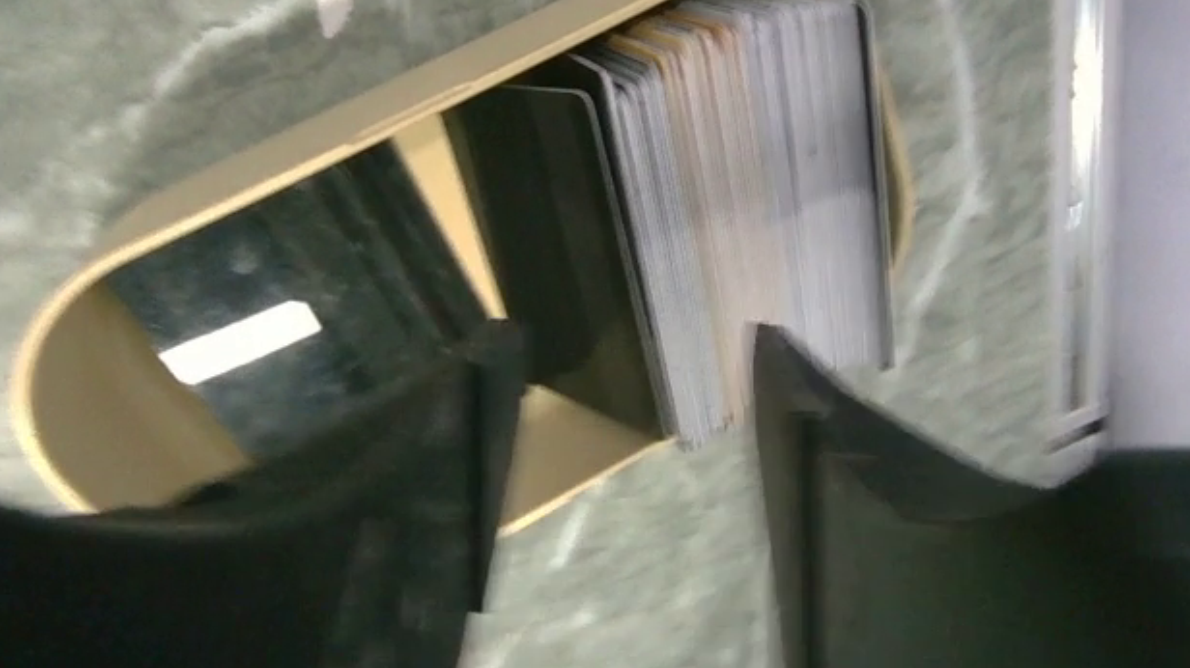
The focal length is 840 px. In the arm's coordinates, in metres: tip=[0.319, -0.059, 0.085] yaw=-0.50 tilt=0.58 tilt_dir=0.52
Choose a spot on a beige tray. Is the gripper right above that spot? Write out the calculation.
Beige tray: at (120, 433)
Where the gripper would land: (597, 278)
Error right in the image ≈ -0.100 m
Error up in the image ≈ -0.033 m
Image right, in the arm's axes = (cos(yaw), sin(yaw)) = (cos(-0.50), sin(-0.50)) = (0.878, -0.479)
Image up, in the arm's axes = (-sin(yaw), cos(yaw)) = (0.479, 0.878)
Move = error right × image right + error up × image up = -0.100 × (0.878, -0.479) + (-0.033) × (0.479, 0.878) = (-0.104, 0.019) m
Goal = tip + move = (0.319, -0.059) + (-0.104, 0.019) = (0.215, -0.040) m
Length of the move = √((-0.104)² + 0.019²) = 0.106 m
Lined up (within 0.02 m)? 0.106 ≥ 0.02, so no
